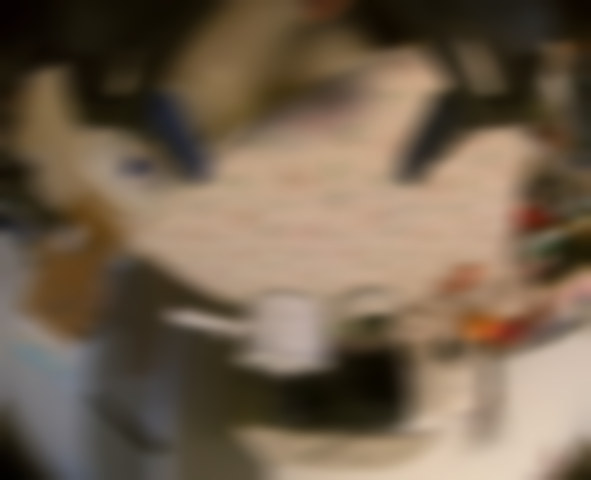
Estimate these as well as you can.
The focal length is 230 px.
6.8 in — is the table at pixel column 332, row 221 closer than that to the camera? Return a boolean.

false

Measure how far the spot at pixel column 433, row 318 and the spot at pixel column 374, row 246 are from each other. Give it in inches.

~15.3 in

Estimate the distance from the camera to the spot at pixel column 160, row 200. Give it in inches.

~15.6 in

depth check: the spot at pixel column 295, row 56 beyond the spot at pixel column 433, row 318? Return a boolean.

false

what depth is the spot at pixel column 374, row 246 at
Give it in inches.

~16.6 in

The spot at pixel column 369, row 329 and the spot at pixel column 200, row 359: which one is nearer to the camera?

the spot at pixel column 369, row 329

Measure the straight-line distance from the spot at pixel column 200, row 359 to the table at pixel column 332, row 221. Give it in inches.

~24.6 in

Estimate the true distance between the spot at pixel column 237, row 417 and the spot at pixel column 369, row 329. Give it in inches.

~25.1 in

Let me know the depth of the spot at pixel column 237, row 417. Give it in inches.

~26.3 in

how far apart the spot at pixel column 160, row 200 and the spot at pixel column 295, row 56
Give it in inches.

~17.2 in

